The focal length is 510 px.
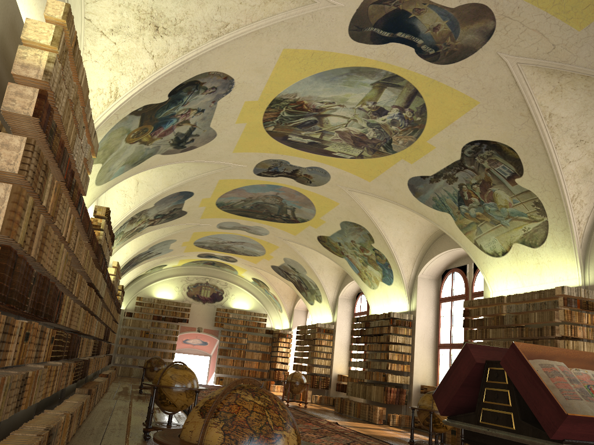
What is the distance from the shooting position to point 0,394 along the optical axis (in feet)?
16.8

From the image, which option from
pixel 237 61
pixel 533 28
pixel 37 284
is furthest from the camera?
pixel 237 61

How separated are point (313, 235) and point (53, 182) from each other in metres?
16.4

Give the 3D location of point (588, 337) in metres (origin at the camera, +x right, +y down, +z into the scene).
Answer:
(6.12, 2.20, 10.80)

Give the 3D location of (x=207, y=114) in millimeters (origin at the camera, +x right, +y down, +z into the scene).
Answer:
(-1987, -2644, 11478)

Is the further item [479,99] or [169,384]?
[479,99]

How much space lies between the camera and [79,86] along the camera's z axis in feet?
20.6

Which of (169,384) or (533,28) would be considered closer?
(533,28)

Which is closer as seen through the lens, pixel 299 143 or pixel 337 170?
pixel 299 143

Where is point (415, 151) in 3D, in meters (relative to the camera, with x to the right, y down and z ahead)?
(3.02, -2.07, 13.10)

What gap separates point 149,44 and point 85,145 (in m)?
2.14

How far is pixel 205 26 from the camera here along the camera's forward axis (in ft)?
27.6

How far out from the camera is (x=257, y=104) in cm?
1161

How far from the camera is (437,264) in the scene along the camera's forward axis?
18.5 m

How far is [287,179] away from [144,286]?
765 inches

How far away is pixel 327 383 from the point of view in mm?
24993

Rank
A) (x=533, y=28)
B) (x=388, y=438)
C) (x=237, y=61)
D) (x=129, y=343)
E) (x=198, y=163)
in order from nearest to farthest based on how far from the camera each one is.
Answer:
(x=533, y=28), (x=237, y=61), (x=388, y=438), (x=198, y=163), (x=129, y=343)

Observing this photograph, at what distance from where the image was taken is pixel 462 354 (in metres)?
5.18

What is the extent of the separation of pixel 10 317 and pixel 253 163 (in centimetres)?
1113

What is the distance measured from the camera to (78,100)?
6.38 metres

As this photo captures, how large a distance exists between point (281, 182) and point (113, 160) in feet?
23.3

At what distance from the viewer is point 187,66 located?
9.03 meters

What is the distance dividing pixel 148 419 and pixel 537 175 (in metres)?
9.55
